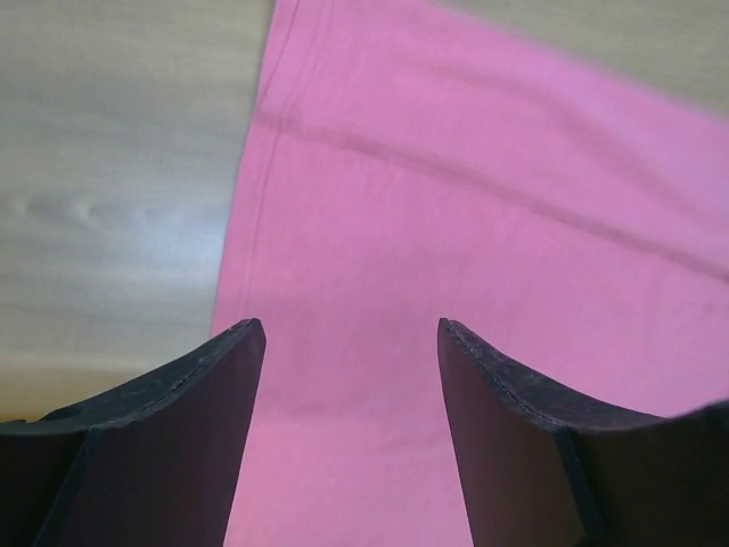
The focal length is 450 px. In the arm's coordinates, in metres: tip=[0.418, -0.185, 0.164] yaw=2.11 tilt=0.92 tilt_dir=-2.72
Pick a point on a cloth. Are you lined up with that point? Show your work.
Cloth: pixel (439, 168)
Where the gripper would land if it went straight down: (326, 309)
Offset right in the picture ≈ 0.077 m
Offset up in the picture ≈ 0.094 m
Picture right, in the arm's axes = (cos(yaw), sin(yaw)) = (cos(2.11), sin(2.11)) = (-0.513, 0.858)
Picture up, in the arm's axes = (-sin(yaw), cos(yaw)) = (-0.858, -0.513)
Move = offset right * picture right + offset up * picture up = 0.077 * (-0.513, 0.858) + 0.094 * (-0.858, -0.513) = (-0.120, 0.018) m
New position = tip + move = (0.418, -0.185) + (-0.120, 0.018) = (0.298, -0.167) m
Distance to move = sqrt((-0.120)^2 + 0.018^2) = 0.121 m
Lined up (within 0.02 m)? 0.121 >= 0.02, so no
